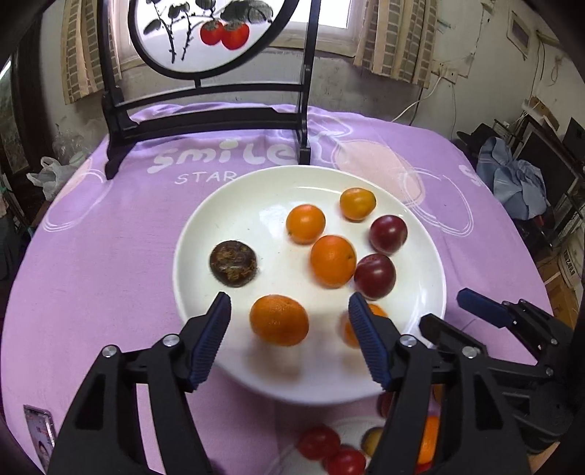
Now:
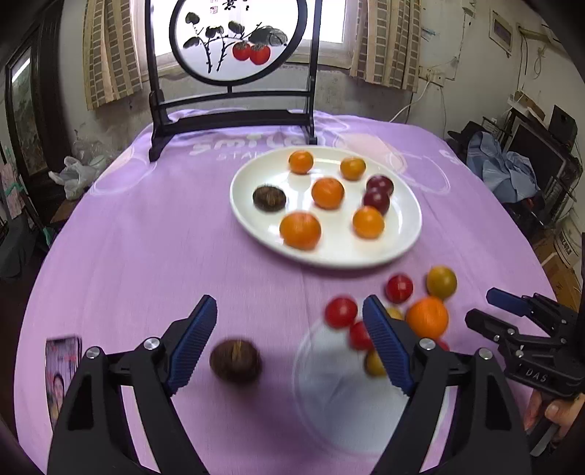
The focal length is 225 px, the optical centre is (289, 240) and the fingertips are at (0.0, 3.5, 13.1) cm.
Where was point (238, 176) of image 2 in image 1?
[196, 217]
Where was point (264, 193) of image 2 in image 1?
[223, 263]
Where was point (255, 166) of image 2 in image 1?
[220, 200]
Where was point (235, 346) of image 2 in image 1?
out of view
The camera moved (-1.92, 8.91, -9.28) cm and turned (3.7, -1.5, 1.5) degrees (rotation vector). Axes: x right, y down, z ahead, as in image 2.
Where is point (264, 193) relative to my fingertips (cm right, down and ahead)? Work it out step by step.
In image 1: (223, 263)
Lens distortion: small
Without the rotation = (223, 263) rotated by (-3.7, 1.5, -1.5) degrees = (230, 279)
Parallax in y = 279 − 193 = 86 px
Pixels from centre = 279 − 240 = 39 px
Depth = (focal length × move down − pixels from centre × move ahead) / parallax = (225 × 8.91 − 39 × (-9.28)) / 86 = (2004.75 − (-361.92)) / 86 = 2366.67 / 86 = 27.5 cm
Right of the camera = (x − centre x) × depth / focal length = (264 − 289) × 27.5 / 225 = -3.1 cm
Down from the camera = (y − centre y) × depth / focal length = (193 − 240) × 27.5 / 225 = -5.7 cm
From the fingertips = (right, down, depth) − fingertips = (-3.1, -5.7, 27.5) − (0.0, 3.5, 13.1) = (-3.1, -9.2, 14.4) cm
If I closed now, would that point be between the fingertips? no
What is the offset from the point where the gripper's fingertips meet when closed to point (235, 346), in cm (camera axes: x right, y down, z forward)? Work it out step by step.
In image 1: out of view, so can't triangulate
Depth by eye ≈ 16.3 cm
Right of the camera ≈ -4.3 cm
Down from the camera ≈ 8.5 cm
From the fingertips = (right, down, depth) − fingertips = (-4.3, 8.5, 16.3) − (0.0, 3.5, 13.1) = (-4.3, 5.0, 3.2) cm
If I closed now, would that point be between the fingertips? no
